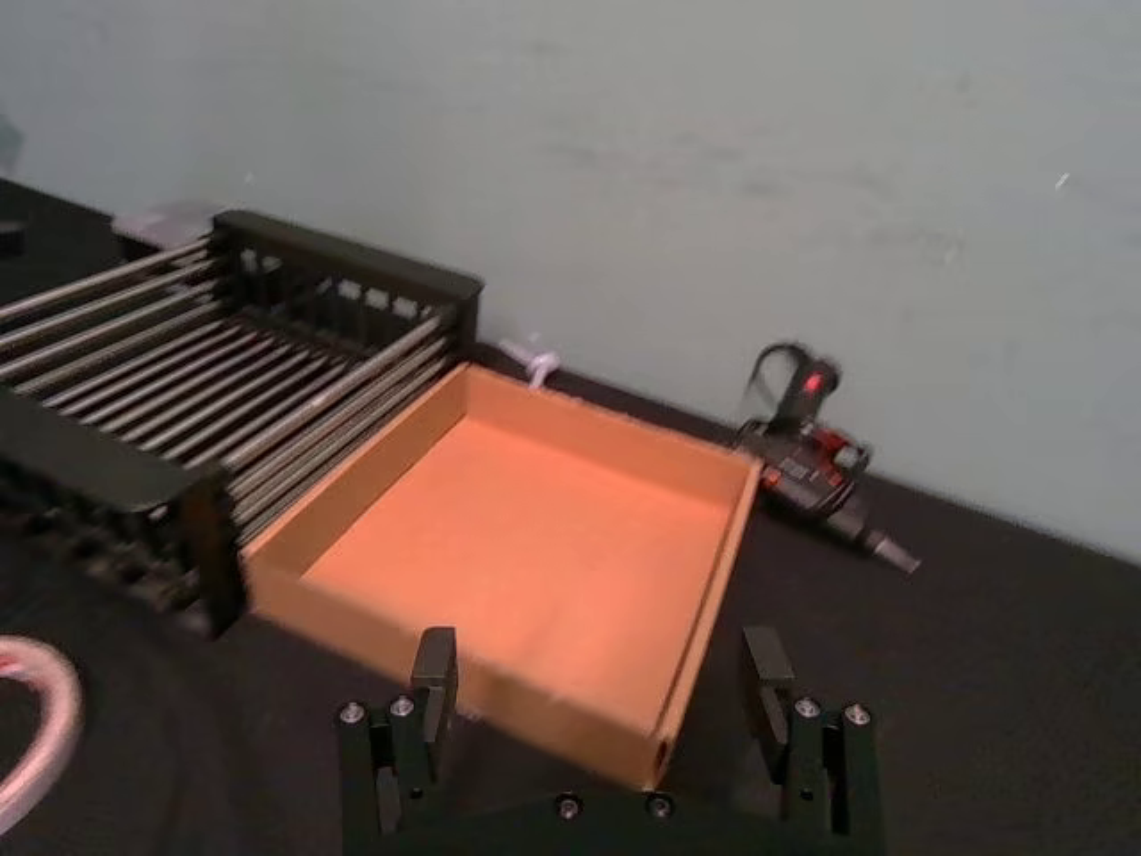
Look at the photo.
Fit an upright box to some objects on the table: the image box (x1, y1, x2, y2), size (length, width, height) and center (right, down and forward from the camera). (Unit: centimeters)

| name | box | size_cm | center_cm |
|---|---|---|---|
| orange cardboard box | [244, 366, 758, 786] | [20.3, 20.2, 3.8] | [-1.9, 5.4, 36.9] |

